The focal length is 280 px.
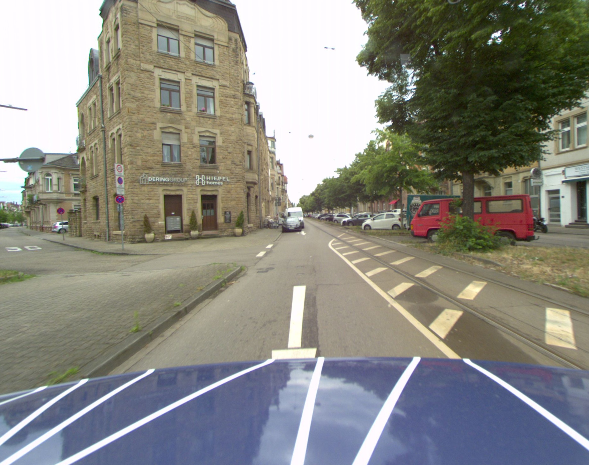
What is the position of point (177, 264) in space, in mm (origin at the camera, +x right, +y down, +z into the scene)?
(-4288, 1163, 11123)

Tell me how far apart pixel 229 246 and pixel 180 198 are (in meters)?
6.10

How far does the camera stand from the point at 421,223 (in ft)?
38.0

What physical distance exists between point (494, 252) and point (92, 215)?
91.2 feet

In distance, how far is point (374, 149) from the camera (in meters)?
24.7

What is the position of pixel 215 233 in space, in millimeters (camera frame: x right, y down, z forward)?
(-5472, -12, 20839)

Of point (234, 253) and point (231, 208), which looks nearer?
point (234, 253)

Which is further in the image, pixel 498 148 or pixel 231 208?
pixel 231 208

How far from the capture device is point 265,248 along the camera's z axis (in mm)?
15259

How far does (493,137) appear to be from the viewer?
8.39 meters

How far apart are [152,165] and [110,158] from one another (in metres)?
4.37

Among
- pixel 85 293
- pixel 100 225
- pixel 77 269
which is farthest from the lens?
pixel 100 225

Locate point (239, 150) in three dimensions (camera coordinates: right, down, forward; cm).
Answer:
(-394, -604, 2097)

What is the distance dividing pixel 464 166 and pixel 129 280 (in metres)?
10.8

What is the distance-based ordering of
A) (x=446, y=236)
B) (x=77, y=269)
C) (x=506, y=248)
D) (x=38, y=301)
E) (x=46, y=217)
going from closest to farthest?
(x=38, y=301), (x=506, y=248), (x=446, y=236), (x=77, y=269), (x=46, y=217)

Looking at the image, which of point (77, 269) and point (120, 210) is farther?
point (120, 210)

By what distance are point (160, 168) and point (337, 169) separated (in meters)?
22.0

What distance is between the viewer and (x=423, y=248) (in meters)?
10.7

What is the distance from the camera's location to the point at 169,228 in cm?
1958

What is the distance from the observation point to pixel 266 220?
31716mm

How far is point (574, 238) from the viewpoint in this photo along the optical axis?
13384 millimetres

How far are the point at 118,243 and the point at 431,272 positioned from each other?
20.4 metres

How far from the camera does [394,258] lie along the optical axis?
9844 mm
